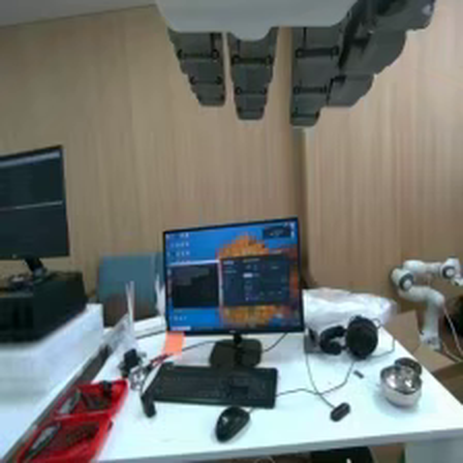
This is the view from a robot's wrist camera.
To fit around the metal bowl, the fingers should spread 9 centimetres.
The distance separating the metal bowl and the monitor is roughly 60 centimetres.
